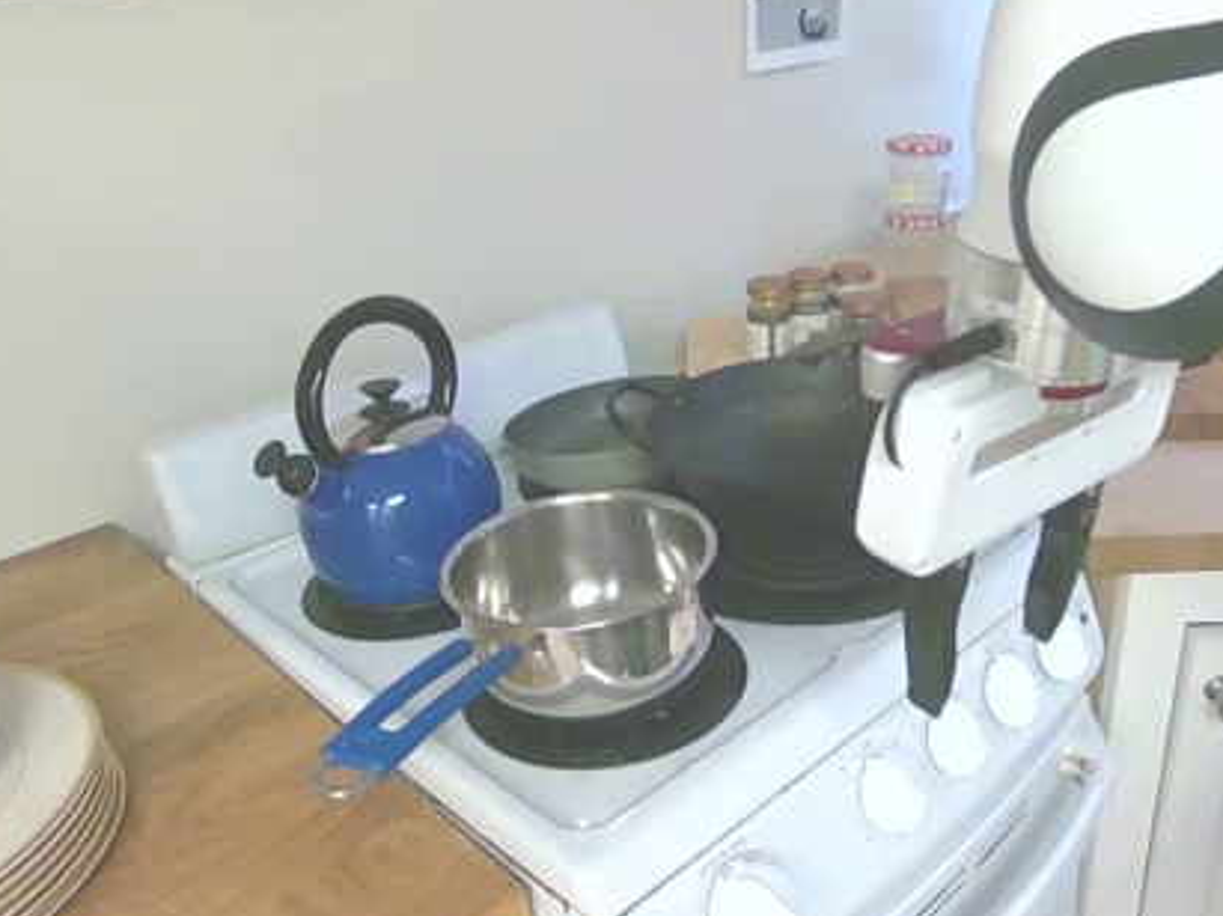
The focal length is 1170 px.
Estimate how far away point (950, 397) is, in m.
0.471
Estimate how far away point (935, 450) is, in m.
0.469
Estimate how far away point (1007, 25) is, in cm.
46.0
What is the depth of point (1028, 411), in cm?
50.3
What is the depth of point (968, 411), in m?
0.473
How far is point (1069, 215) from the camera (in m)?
0.361
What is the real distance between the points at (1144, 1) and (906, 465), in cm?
19.4
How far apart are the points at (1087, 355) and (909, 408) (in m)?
0.080
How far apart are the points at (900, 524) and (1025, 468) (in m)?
0.074
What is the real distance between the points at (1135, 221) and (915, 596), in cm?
24.7
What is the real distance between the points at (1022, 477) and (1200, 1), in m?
0.204
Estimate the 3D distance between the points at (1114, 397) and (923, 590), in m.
0.130
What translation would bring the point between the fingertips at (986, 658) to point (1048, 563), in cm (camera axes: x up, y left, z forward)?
4.8, -3.3, 0.5
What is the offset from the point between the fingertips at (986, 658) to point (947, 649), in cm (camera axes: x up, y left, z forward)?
1.5, 3.4, -5.2
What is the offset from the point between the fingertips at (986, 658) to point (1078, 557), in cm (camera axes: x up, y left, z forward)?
5.1, -4.8, 0.1
